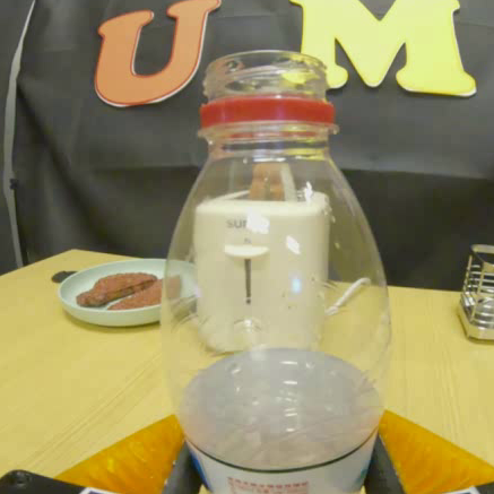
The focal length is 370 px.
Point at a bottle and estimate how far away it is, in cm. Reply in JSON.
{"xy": [277, 306], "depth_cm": 8.5}
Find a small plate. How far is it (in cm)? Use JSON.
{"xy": [81, 282], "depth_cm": 47.7}
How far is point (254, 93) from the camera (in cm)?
8.4
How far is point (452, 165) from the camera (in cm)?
55.5
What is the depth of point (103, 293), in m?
0.444
